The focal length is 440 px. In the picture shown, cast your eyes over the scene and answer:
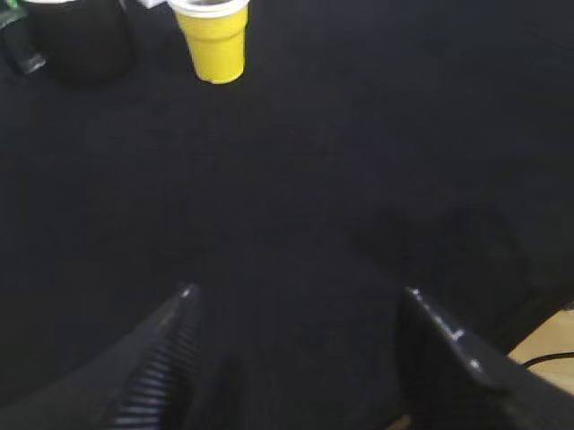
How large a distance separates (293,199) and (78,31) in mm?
233

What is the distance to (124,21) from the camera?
15.77 inches

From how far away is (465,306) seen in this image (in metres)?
0.282

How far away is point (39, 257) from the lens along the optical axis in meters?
0.303

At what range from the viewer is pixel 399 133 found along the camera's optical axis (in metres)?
0.373

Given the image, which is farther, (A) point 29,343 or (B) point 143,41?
(B) point 143,41

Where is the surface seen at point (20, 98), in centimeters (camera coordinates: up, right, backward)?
(9.2, -23.9, -39.8)

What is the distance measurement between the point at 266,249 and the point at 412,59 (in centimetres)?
25.7

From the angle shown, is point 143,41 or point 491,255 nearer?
point 491,255

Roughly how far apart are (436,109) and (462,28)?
14.0 cm

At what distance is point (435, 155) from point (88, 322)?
28.1cm

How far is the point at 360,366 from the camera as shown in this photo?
0.259 m

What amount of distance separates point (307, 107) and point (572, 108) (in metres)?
0.235

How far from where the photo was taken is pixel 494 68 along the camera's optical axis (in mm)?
429

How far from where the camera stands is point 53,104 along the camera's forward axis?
0.393 m

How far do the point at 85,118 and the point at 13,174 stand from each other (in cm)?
7.4

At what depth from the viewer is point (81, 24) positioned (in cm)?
37.1

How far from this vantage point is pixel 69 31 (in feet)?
1.223

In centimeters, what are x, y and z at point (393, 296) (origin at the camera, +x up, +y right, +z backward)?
(-6.2, 6.8, -28.4)

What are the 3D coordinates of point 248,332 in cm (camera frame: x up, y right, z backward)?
(-8.1, -2.3, -27.2)
